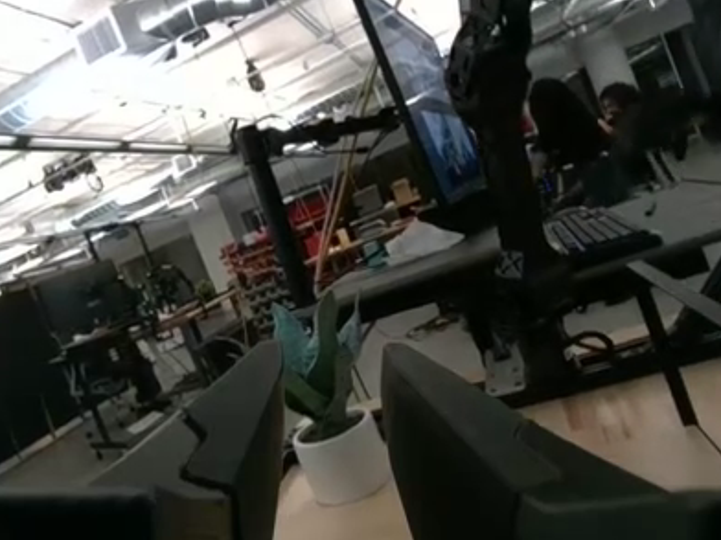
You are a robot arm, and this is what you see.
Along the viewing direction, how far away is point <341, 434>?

The camera sees point <341, 434> at a depth of 2.3 feet.

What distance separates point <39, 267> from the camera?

Along the camera's viewing axis, point <39, 267> is 15.0 feet out.

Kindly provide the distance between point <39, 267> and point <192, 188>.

The distance from point <39, 267> to point <192, 188> is 4.7 feet.

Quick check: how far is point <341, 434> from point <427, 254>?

Measured in 3D, the distance from point <341, 434> to point <427, 254> is 2.6 feet.

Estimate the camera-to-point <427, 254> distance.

Point <427, 254> has a depth from the camera of 4.7 feet.

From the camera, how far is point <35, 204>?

The estimated depth of point <35, 204> from the camera is 15.1 feet.

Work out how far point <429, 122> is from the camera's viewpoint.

The estimated depth of point <429, 122> from the camera is 3.8 feet.

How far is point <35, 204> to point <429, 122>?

Going straight from point <35, 204> to point <429, 122> covers 14.7 feet.

